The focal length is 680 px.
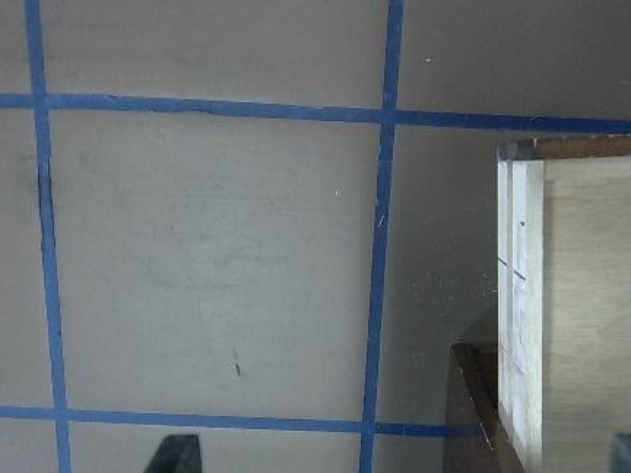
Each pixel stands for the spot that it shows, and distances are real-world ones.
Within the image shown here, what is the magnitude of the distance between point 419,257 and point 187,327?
18.0 cm

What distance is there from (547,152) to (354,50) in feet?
0.69

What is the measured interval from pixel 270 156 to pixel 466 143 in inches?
5.37

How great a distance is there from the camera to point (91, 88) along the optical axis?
0.48 meters

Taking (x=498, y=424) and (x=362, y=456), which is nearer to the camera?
(x=498, y=424)

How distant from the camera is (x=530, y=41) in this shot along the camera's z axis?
458 mm

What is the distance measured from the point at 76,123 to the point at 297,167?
0.15m

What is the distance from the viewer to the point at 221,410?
52.5cm

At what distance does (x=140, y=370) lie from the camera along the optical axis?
1.712 ft

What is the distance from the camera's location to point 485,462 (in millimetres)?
365

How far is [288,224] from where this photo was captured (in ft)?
1.61

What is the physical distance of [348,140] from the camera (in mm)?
478

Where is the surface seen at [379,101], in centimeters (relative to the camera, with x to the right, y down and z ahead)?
(4.4, -9.2, 47.1)

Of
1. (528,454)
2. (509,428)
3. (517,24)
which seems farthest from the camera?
(517,24)

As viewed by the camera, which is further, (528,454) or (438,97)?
(438,97)

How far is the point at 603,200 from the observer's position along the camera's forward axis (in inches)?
14.22

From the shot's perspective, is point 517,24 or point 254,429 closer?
point 517,24

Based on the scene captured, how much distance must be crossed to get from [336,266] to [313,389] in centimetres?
9.9

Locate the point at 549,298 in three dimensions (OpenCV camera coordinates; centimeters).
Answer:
(12.9, 3.4, 36.8)

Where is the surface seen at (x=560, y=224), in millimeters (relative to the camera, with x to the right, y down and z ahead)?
(132, -7, 364)

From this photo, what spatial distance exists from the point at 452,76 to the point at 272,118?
0.13m

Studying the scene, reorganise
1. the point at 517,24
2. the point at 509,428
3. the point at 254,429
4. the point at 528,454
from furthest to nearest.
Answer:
1. the point at 254,429
2. the point at 517,24
3. the point at 509,428
4. the point at 528,454

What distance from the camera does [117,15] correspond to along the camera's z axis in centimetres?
46.9
